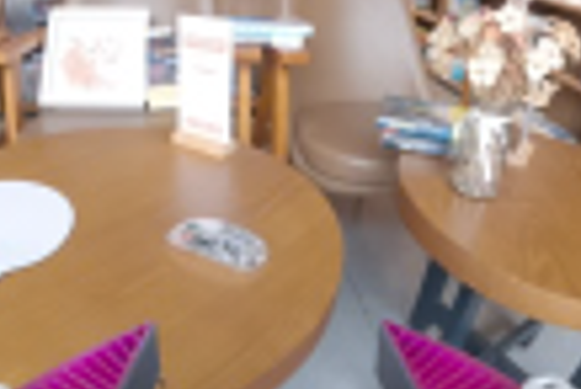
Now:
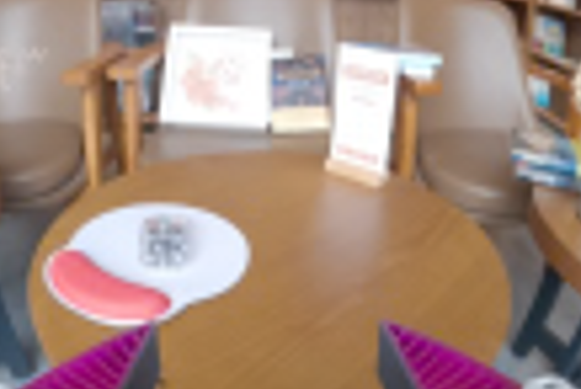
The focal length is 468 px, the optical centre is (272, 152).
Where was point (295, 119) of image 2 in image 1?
[170, 97]
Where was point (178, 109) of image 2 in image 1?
[59, 91]
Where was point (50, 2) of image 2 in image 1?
out of view
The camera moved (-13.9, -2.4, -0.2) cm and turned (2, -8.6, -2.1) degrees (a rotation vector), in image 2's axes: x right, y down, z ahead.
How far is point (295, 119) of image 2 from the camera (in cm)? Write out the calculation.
Match in image 1: (170, 97)
Lens distortion: small
Without the rotation = (170, 97) rotated by (-2, 8.6, 2.1) degrees = (244, 112)
Shift in x = 244 - 295 = -51 px
Pixels from centre = 244 - 272 = -28 px
Depth = (focal length · move right - pixels from centre · move ahead) / shift = (468 · (-13.9) - (-28) · (-0.2)) / (-51) = (-6505.2 - 5.6) / (-51) = -6510.8 / (-51) = 127.7 cm
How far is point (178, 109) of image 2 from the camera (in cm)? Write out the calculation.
Match in image 1: (59, 91)
Lens distortion: too large to triangulate
Depth ≈ 127.4 cm
